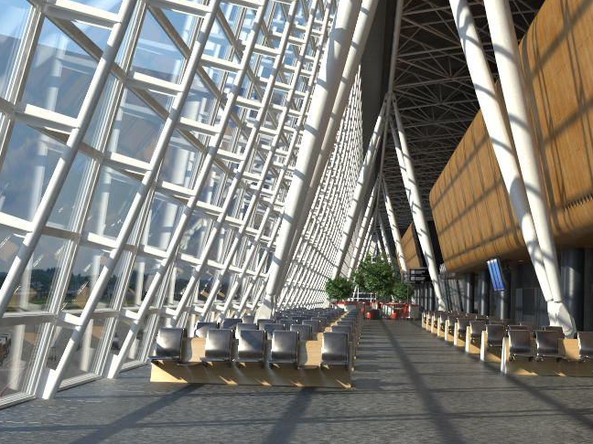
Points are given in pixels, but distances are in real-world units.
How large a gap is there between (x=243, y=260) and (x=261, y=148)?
15.0 feet

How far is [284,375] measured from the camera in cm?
1288

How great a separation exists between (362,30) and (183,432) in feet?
57.6

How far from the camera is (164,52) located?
1250 centimetres

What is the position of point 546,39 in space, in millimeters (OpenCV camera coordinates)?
(5428, -3944, 17675)

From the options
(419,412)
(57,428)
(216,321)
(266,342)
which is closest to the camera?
(57,428)

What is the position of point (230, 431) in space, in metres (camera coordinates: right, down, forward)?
(-0.70, 2.21, 8.39)

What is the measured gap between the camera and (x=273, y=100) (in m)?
22.6

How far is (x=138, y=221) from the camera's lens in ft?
44.0

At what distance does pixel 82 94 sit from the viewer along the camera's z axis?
9931mm

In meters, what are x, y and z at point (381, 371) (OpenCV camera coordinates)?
(1.66, 2.93, 15.64)

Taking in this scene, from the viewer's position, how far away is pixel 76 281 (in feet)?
37.2

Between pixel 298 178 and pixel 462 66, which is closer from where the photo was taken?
pixel 298 178

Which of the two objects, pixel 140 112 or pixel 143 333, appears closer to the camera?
pixel 140 112

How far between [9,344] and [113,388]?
2546 mm

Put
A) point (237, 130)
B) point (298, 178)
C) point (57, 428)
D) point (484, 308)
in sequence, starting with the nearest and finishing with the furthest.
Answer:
point (57, 428) < point (237, 130) < point (298, 178) < point (484, 308)

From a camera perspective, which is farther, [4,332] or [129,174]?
[129,174]

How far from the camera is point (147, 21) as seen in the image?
1147 cm

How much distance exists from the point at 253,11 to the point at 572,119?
7127mm

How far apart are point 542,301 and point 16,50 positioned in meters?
25.3

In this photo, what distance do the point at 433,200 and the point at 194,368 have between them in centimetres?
3574

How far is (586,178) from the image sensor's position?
17.0 m

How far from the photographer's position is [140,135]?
40.7 ft
